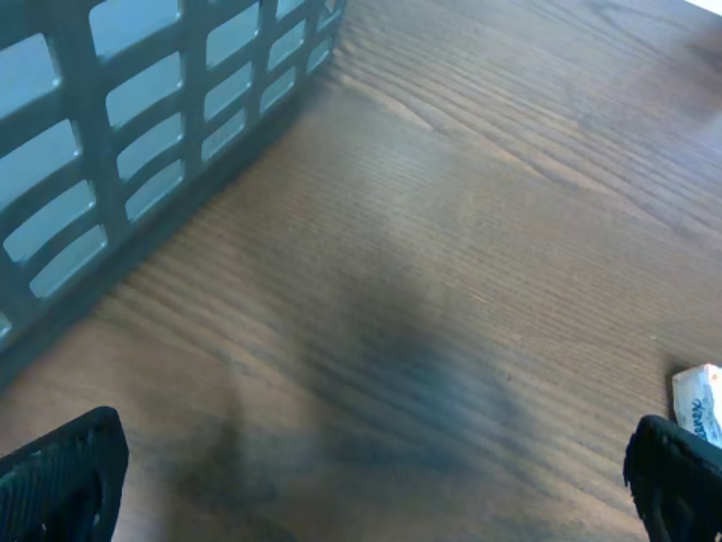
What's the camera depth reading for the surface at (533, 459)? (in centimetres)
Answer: about 19.7 cm
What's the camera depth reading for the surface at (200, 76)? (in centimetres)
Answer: about 15.7 cm
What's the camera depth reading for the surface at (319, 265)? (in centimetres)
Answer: about 22.6 cm
